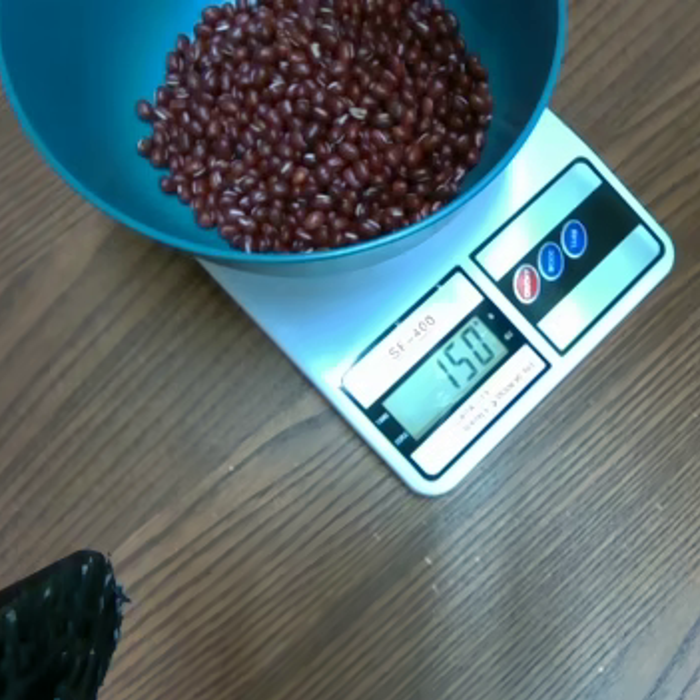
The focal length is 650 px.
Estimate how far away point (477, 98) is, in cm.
24.2
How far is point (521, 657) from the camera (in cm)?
25.5
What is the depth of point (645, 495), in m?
0.27
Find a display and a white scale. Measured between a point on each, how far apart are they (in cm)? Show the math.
Display: at (443, 379), depth ≈ 25.9 cm
White scale: at (435, 340), depth ≈ 25.9 cm
Offset across the image ≈ 1.6 cm
Depth offset = 25.9 − 25.9 = 0.0 cm
Total distance = √(offset across the image² + depth offset²) = √(1.6² + 0.0²) = 1.6 cm
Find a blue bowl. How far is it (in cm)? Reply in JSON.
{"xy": [80, 48], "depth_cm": 21.4}
